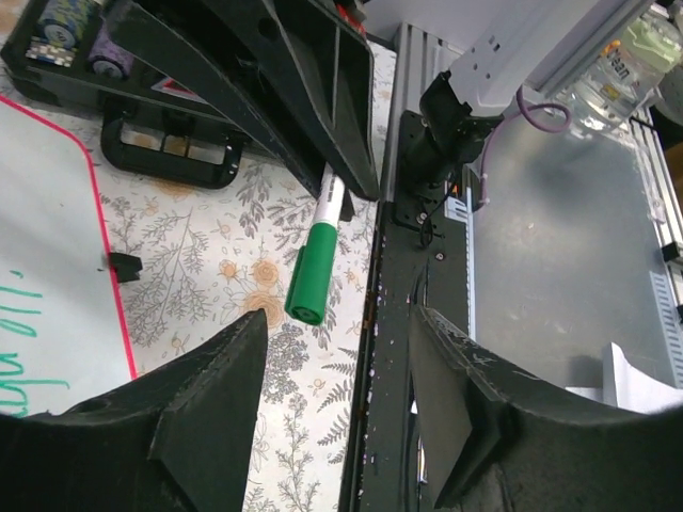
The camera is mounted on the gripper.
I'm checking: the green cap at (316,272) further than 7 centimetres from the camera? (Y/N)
Y
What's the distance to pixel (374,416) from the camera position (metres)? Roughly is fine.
The depth is 0.46 metres.
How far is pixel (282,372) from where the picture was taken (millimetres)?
445 millimetres from the camera.
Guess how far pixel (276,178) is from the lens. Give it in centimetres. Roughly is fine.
55 centimetres.
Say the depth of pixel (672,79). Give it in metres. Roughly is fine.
Pixel (672,79) sits about 1.48 metres away.
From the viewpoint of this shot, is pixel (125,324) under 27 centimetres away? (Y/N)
N
